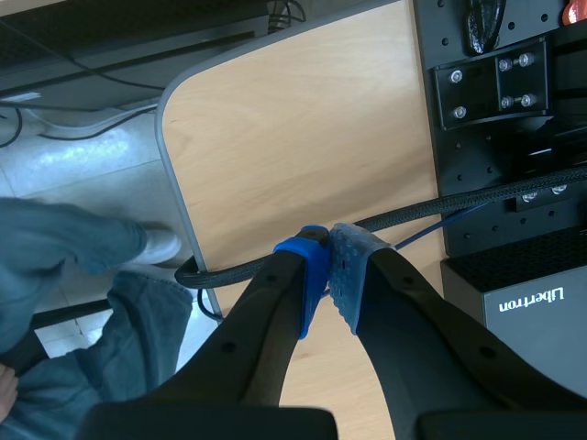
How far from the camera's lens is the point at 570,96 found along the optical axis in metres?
0.249

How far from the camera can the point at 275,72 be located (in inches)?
11.76

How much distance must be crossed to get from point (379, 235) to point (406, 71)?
14.8 cm

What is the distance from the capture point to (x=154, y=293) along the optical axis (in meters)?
0.899

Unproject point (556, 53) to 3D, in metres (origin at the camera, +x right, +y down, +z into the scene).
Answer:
(0.185, -0.123, 0.254)

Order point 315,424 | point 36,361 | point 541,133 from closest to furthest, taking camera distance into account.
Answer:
1. point 315,424
2. point 541,133
3. point 36,361

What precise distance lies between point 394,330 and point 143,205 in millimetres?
970

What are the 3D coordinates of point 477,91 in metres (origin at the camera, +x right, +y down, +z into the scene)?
(0.154, -0.115, 0.304)

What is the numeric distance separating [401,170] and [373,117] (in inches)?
2.17

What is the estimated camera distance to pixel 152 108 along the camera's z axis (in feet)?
2.922

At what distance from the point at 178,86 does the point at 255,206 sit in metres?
0.119

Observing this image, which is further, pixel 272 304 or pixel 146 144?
pixel 146 144

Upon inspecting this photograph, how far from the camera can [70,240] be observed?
70.3 cm

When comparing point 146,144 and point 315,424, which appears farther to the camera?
point 146,144

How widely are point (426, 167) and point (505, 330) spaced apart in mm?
157

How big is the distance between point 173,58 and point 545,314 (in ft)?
1.792

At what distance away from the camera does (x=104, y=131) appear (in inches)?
35.24

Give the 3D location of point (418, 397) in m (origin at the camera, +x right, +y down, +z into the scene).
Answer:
(0.027, 0.038, 0.080)

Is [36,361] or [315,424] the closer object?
[315,424]

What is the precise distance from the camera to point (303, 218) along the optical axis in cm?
33.5

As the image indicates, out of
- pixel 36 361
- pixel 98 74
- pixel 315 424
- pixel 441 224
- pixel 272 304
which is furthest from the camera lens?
pixel 36 361

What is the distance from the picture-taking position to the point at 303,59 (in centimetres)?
29.8

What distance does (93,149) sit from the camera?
90.5cm
